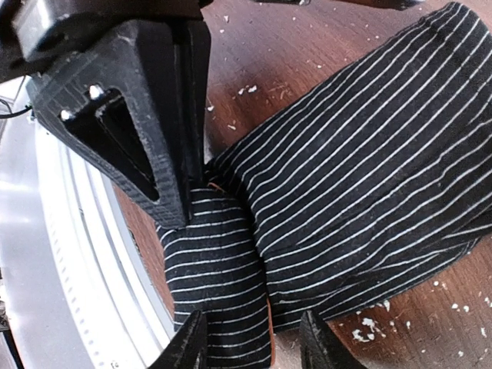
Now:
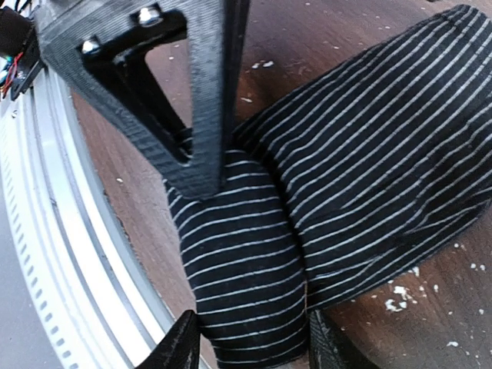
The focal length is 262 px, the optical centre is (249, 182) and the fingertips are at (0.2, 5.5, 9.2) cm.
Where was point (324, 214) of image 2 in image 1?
[281, 248]
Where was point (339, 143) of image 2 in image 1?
[301, 177]
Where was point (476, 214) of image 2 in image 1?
[454, 256]
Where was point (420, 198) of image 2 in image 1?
[374, 241]
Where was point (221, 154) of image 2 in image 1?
[179, 196]
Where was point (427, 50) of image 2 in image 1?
[400, 68]
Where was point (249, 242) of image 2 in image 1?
[209, 272]
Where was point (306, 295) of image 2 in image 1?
[270, 316]
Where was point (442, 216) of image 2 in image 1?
[401, 259]
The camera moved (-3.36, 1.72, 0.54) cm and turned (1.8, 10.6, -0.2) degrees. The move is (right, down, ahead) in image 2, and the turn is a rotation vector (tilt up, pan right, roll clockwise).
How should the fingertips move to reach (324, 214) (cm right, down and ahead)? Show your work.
In image 1: (281, 248)
Lens distortion: small
Corrected for the turn = (281, 248) rotated by (-1.8, -10.6, 0.2) degrees = (232, 256)
Parallax in x = 232 - 324 = -92 px
Pixels from centre = 232 - 249 = -17 px
Depth = (focal length · move right - pixels from centre · move ahead) / parallax = (262 · (-3.36) - (-17) · 0.54) / (-92) = (-880.32 - (-9.18)) / (-92) = -871.14 / (-92) = 9.5 cm
Right of the camera = (x - centre x) · depth / focal length = (324 - 249) · 9.5 / 262 = 2.7 cm
Down from the camera = (y - centre y) · depth / focal length = (214 - 182) · 9.5 / 262 = 1.2 cm
From the fingertips = (right, down, depth) - fingertips = (2.7, 1.2, 9.5) - (0.2, 5.5, 9.2) = (2.5, -4.3, 0.3) cm
Would the fingertips close on that exact spot? no
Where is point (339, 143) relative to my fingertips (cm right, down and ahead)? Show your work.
In image 1: (301, 177)
Lens distortion: small
Corrected for the turn = (301, 177) rotated by (-1.8, -10.6, 0.2) degrees = (252, 185)
Parallax in x = 252 - 339 = -87 px
Pixels from centre = 252 - 249 = 3 px
Depth = (focal length · move right - pixels from centre · move ahead) / parallax = (262 · (-3.36) - 3 · 0.54) / (-87) = (-880.32 - 1.62) / (-87) = -881.94 / (-87) = 10.1 cm
Right of the camera ≈ 3.6 cm
Down from the camera ≈ -1.6 cm
From the fingertips = (right, down, depth) - fingertips = (3.6, -1.6, 10.1) - (0.2, 5.5, 9.2) = (3.4, -7.1, 0.9) cm
Would the fingertips close on that exact spot? no
